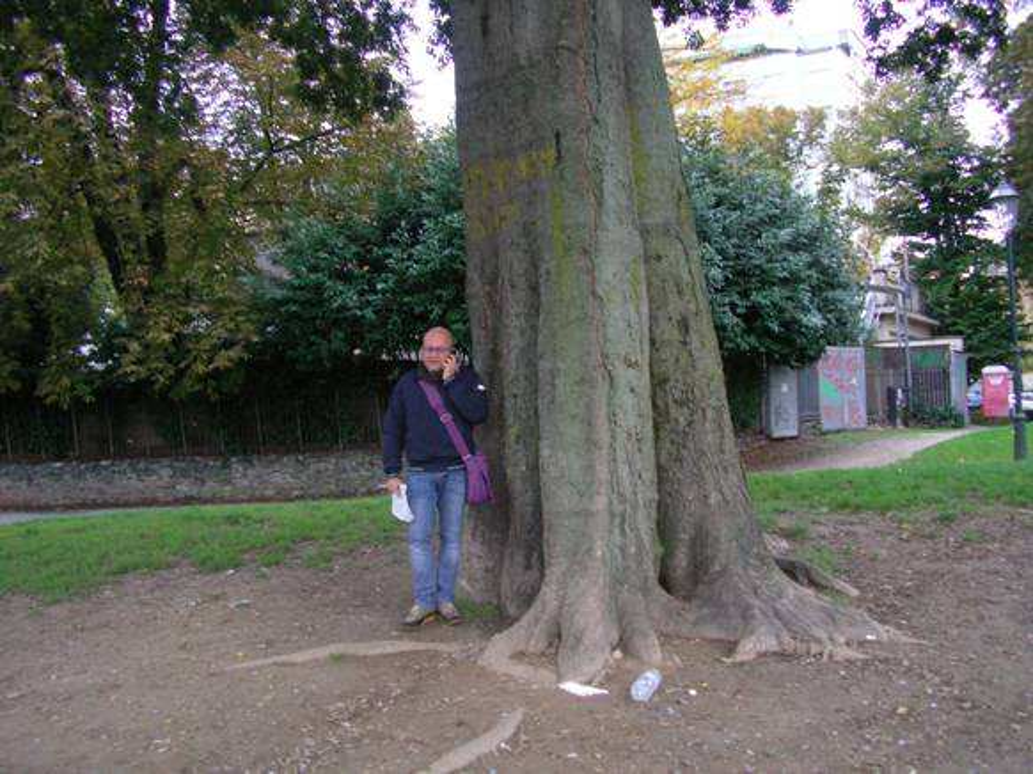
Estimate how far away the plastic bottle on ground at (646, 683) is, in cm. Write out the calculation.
Edge pixels: (657, 669), (634, 701)
Real size ~ 17.4 cm
Size in pixels = sqrt((657 - 634)**2 + (701 - 669)**2) = 39 px
Focal length ~ 870 px
Depth = focal length * real size / size in pixels = 870 * 17.4 / 39 = 388.2 cm
